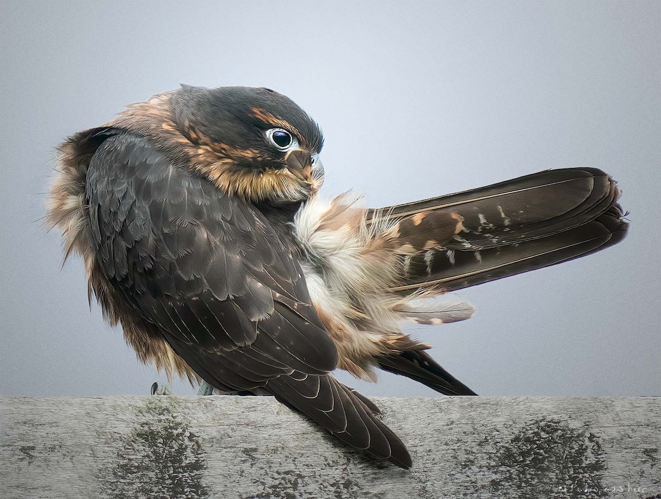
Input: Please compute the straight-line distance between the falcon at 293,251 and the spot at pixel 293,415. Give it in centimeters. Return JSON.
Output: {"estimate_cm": 8.9}
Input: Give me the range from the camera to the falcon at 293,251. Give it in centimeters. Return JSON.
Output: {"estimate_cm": 39.8}
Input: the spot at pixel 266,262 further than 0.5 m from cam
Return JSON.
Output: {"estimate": false}
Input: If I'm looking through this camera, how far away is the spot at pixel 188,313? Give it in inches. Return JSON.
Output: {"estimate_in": 14.5}
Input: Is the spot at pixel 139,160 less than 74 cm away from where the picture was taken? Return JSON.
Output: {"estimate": true}
